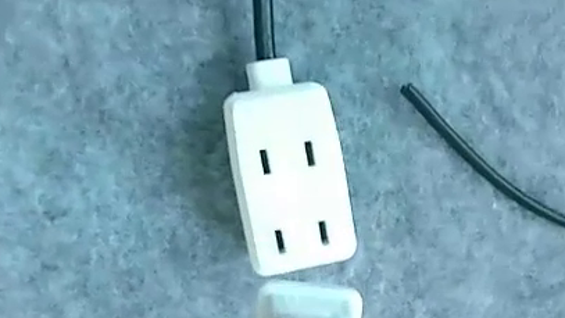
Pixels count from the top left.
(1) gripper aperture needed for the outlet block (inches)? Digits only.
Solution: 1.2
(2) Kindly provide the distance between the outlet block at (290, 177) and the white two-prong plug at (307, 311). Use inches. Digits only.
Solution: 1.8
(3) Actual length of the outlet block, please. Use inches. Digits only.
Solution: 2.2
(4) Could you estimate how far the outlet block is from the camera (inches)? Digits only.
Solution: 6.4
